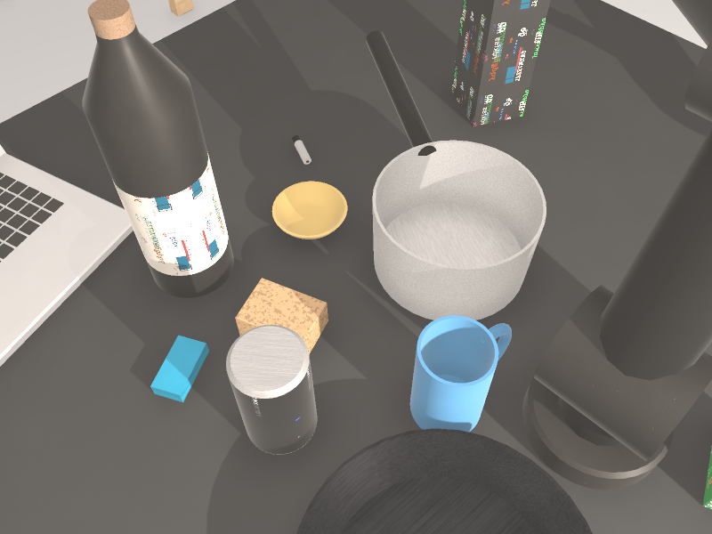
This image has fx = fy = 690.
Hey, which is nearer the camera, the pot @ (450,216) or the mug @ (455,361)? The mug.
please estimate depth for the box @ (283,311)
(Unit: centimetres) 67.0 cm.
Tell me which of the block @ (180,368) and the spot at pixel (467,23) sits nearer to the lens. The block @ (180,368).
What's the camera depth reading for the spot at pixel (651,387) in centimetres? 50.1 cm.
Compare the spot at pixel (335,149) with the spot at pixel (311,505): which one is closer to the camera? The spot at pixel (311,505).
